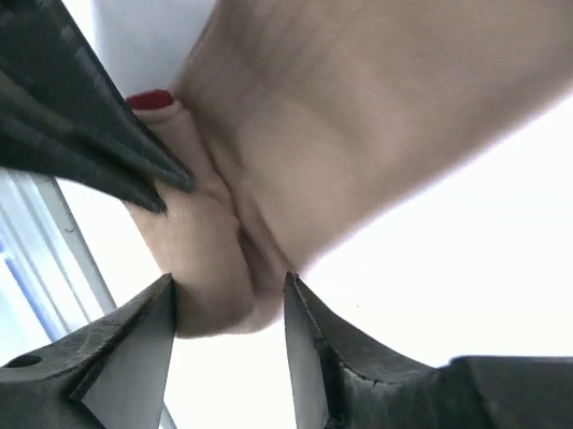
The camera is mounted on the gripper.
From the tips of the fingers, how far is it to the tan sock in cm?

around 7.2 cm

